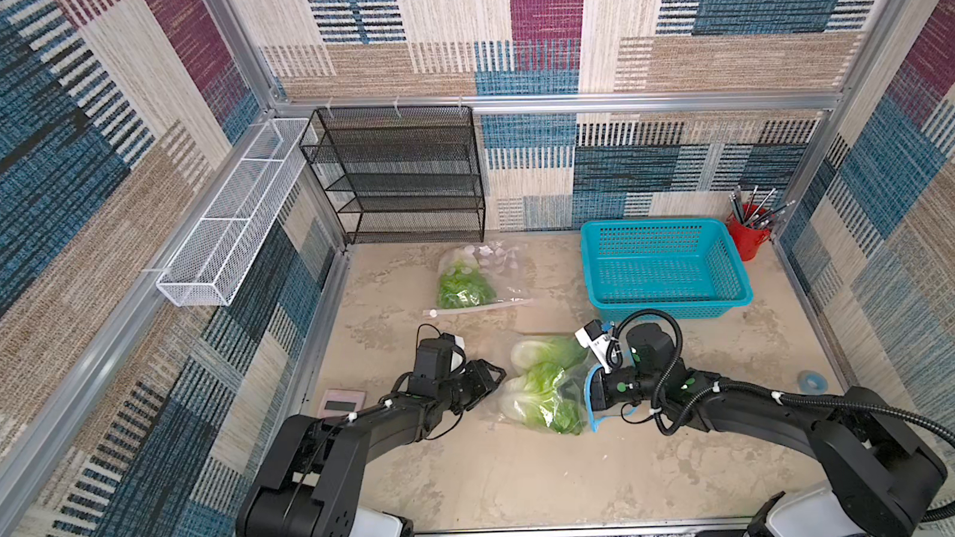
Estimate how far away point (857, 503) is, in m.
0.46
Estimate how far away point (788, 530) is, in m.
0.62
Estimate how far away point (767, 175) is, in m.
1.14
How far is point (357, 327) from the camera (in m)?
1.05
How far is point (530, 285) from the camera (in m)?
1.12
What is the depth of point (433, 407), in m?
0.70
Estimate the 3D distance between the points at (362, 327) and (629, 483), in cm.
66.9
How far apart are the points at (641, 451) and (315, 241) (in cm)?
92.1
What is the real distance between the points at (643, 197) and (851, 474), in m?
0.85
